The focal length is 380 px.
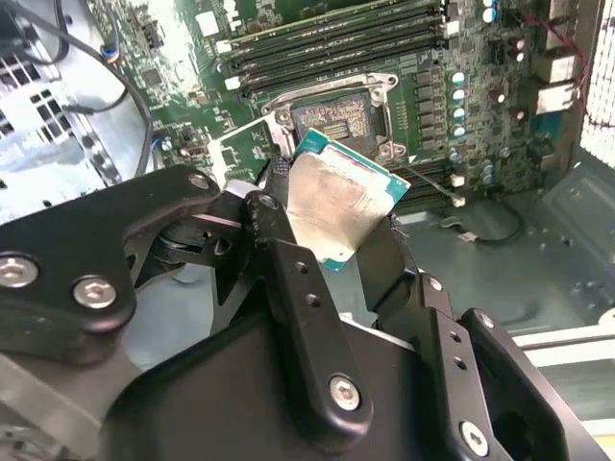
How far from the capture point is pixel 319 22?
0.243m

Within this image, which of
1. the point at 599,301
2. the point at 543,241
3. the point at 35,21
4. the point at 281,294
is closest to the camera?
the point at 281,294

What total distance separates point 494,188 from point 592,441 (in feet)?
0.889

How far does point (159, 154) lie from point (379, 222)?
0.742 feet

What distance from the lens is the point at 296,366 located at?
0.064 meters

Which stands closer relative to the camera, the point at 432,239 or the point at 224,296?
the point at 224,296

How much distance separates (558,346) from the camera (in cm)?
21.3

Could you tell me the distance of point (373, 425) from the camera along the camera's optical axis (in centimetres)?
6.6

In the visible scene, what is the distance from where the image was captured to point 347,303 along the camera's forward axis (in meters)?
0.276

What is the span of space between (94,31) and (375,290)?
0.891 feet

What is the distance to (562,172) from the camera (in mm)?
282

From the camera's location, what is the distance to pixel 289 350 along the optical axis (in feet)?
0.223

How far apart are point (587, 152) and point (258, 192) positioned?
0.248 metres

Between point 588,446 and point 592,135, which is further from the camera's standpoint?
point 592,135

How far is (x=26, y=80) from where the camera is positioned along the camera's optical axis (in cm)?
26.8

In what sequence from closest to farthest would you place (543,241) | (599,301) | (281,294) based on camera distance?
(281,294)
(599,301)
(543,241)

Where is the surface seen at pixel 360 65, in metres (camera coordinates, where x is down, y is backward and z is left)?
(-0.115, -0.267, -0.039)

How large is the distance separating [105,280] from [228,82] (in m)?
0.226

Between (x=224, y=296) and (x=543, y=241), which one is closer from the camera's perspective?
(x=224, y=296)

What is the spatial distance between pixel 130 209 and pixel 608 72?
0.268 m

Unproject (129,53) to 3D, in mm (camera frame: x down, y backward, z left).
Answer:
(-124, -267, 125)

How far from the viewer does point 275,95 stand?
282mm

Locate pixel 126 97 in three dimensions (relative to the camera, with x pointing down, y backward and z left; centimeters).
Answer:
(-10.3, -29.7, 14.1)
